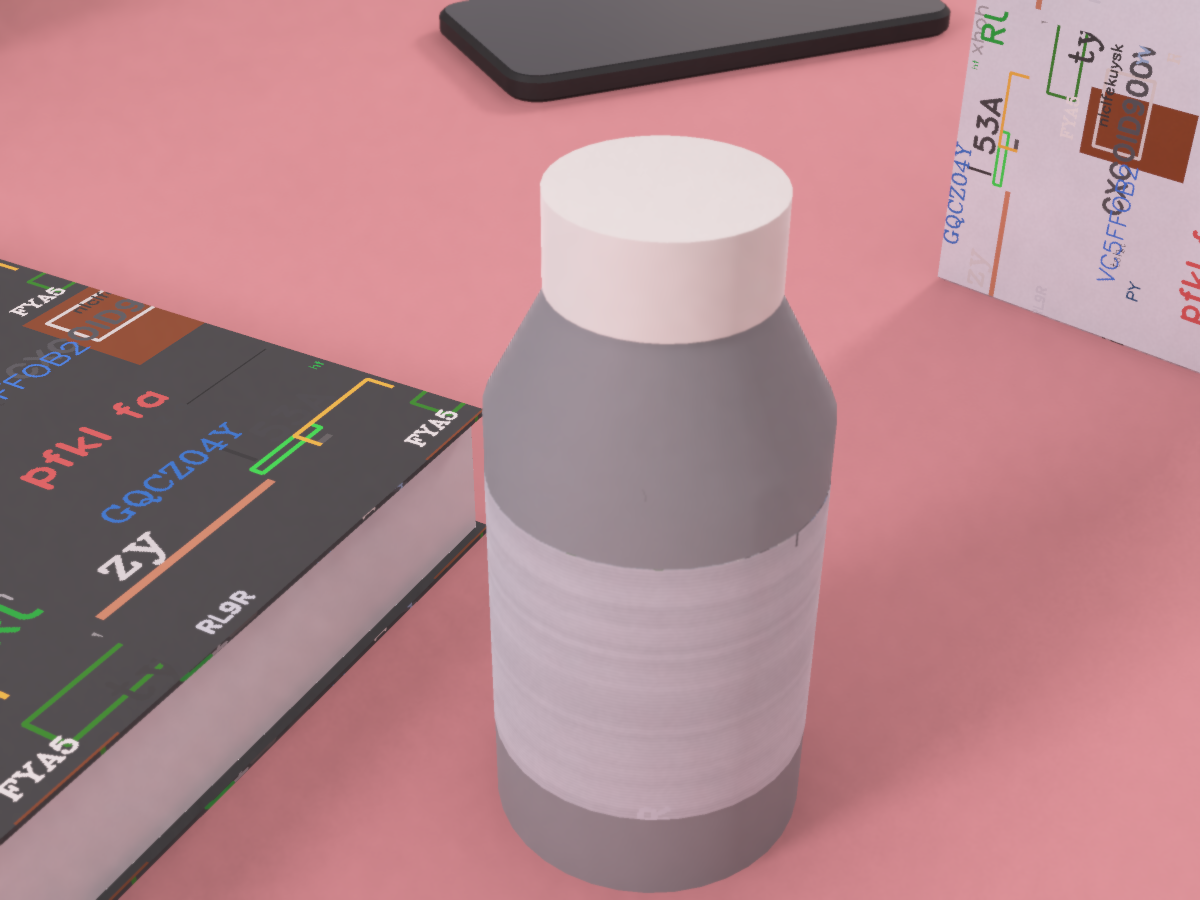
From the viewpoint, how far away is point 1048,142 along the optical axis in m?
0.342

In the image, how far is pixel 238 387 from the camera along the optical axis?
28.5 cm

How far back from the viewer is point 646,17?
506 mm

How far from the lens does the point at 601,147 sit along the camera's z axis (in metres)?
0.197

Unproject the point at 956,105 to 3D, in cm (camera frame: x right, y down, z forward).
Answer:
(10.6, -10.2, 46.8)

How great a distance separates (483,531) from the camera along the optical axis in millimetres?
293

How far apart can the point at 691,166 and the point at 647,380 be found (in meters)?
0.028

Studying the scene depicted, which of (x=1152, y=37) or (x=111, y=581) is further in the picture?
(x=1152, y=37)

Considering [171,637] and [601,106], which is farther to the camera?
[601,106]

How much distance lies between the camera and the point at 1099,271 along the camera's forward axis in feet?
1.140

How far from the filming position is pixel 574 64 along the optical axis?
47.1 cm

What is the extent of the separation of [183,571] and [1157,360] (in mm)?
217

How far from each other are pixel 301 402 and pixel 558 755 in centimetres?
9.6

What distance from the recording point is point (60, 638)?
0.749ft

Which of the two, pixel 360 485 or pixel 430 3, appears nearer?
pixel 360 485

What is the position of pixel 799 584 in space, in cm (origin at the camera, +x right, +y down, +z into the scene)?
(2.6, 1.7, 20.4)
